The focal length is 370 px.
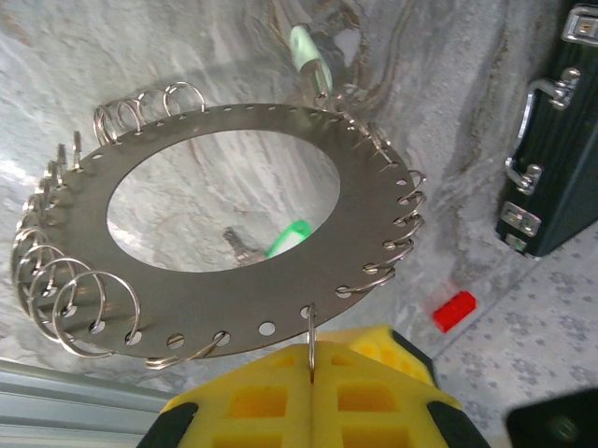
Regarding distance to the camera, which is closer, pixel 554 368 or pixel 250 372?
pixel 250 372

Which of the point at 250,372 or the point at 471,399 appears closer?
the point at 250,372

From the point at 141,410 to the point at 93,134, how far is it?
26.1 cm

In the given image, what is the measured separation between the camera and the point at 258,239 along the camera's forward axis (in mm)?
277

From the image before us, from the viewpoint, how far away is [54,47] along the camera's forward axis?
0.508ft

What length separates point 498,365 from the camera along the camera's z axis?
67.3cm

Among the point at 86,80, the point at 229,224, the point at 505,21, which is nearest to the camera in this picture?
the point at 86,80

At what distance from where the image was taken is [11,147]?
0.167 m

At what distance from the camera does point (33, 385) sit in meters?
0.251

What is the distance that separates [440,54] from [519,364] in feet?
2.034

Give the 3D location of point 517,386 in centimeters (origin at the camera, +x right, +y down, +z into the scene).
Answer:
(37.9, 28.8, 64.3)

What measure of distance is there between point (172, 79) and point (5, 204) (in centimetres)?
10.3

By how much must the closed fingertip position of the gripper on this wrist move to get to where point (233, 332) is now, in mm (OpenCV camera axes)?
(-20, -6, 5)

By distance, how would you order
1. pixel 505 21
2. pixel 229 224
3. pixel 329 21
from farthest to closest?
pixel 505 21, pixel 229 224, pixel 329 21

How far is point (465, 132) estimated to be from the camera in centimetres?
32.9

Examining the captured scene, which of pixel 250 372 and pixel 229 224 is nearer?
pixel 250 372

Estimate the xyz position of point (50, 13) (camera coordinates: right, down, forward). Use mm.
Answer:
(-104, -87, 149)

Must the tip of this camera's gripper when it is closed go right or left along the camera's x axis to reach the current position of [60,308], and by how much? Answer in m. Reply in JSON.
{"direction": "left", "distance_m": 0.072}

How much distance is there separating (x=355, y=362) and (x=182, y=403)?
3.5 cm

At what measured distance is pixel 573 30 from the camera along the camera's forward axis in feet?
0.936

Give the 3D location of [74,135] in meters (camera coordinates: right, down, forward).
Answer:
(-0.111, -0.043, 0.177)

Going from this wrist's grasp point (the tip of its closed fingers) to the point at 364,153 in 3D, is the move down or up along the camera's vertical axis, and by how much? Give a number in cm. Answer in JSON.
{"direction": "up", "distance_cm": 6.3}

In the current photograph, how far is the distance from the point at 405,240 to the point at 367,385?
6.0 centimetres

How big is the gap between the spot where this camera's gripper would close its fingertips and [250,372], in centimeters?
2.3

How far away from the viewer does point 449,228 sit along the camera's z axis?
1.360 feet

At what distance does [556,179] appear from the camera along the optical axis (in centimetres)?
35.2

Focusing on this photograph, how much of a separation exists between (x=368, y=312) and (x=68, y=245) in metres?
0.356
